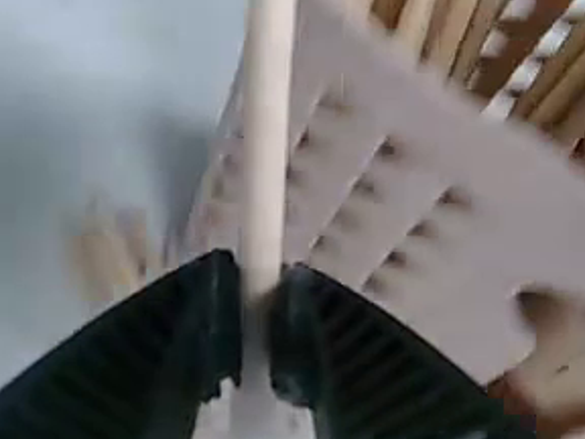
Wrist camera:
In this picture, how far from the camera is the basket @ (439, 200)?
Options: 36.4 centimeters | 4.8 centimeters | 9.5 centimeters | 18.6 centimeters
18.6 centimeters
If you stretched a string from the basket @ (439, 200) straight to point (378, 411), how long would it be?
Options: 15.6 centimeters | 27.6 centimeters | 5.0 centimeters | 8.9 centimeters
8.9 centimeters
For this image, determine the depth of point (421, 413).
Options: 10.2 centimeters | 4.2 centimeters | 15.9 centimeters | 6.6 centimeters
10.2 centimeters
Tell me the distance from the camera to point (74, 7).
Options: 32.0 centimeters | 15.7 centimeters | 65.1 centimeters | 132.7 centimeters
32.0 centimeters
I'd like the distance from the camera to point (350, 326).
Options: 12.0 centimeters | 5.8 centimeters | 25.1 centimeters
12.0 centimeters
I need to know if point (464, 242) is closer than 8.8 centimeters to the camera.
Options: Yes | No
No
